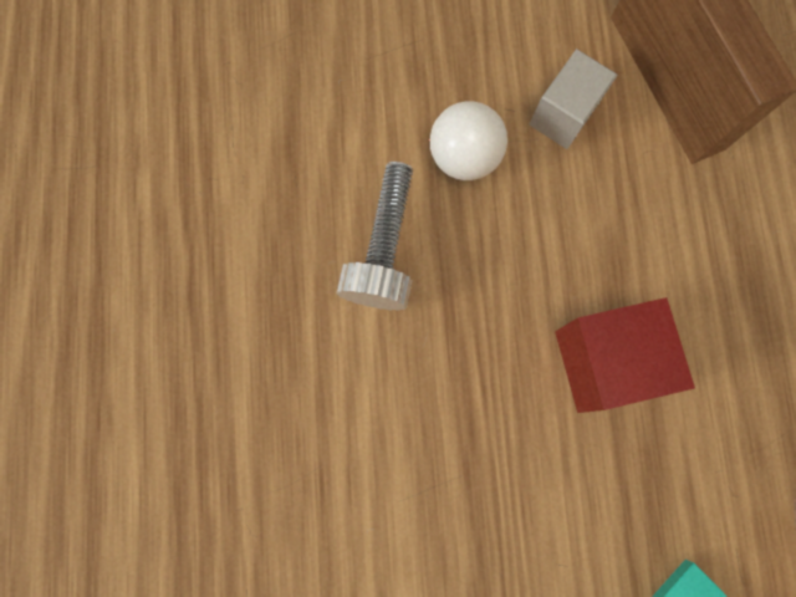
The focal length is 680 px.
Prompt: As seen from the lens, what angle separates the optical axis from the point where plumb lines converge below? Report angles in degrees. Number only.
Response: 11

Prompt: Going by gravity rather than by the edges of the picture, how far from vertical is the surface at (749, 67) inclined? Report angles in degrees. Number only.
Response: 89

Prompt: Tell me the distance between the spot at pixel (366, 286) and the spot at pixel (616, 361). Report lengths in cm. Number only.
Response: 13

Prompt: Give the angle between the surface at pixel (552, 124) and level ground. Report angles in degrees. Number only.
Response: 90

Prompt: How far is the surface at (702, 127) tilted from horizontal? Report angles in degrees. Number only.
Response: 90

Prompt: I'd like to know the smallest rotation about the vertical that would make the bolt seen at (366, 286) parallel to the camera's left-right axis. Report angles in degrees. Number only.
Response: 79

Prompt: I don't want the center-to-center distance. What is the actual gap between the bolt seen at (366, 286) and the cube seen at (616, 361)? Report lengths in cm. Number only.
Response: 8

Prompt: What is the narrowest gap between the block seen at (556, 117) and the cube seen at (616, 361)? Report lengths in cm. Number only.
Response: 10

